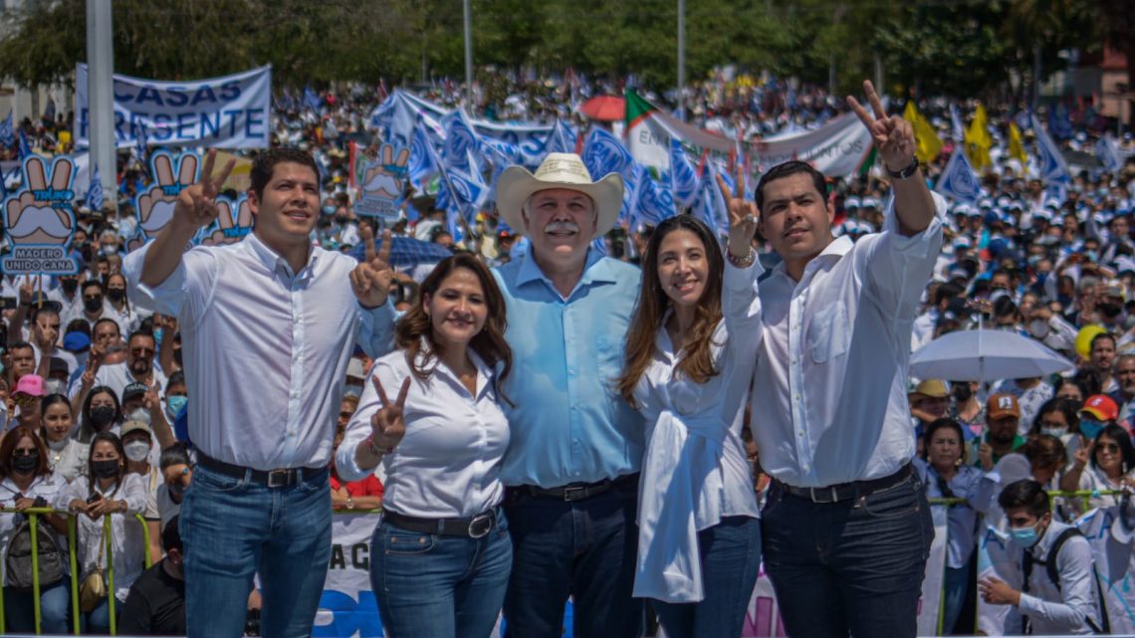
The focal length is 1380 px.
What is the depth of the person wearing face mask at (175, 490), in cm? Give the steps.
Edges: (176, 443), (168, 522)
Real size: about 35.2 cm
Size in the image = sqrt((176 - 168)^2 + (522 - 443)^2) = 79 px
Distance = focal length * real size / size in the image = 1380 * 35.2 / 79 = 614.9 cm
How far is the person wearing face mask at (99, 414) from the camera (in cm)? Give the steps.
Edges: (90, 389), (90, 442)
Real size: about 27.9 cm
Size in the image = 442 - 389 = 53 px
Distance = focal length * real size / size in the image = 1380 * 27.9 / 53 = 726.5 cm
